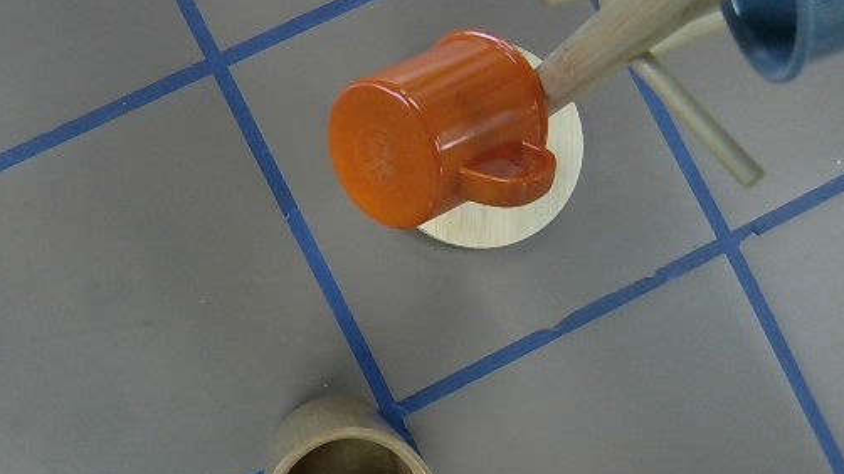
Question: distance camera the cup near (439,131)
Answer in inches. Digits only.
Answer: 12.0

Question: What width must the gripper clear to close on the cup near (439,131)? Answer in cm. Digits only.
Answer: 9.2

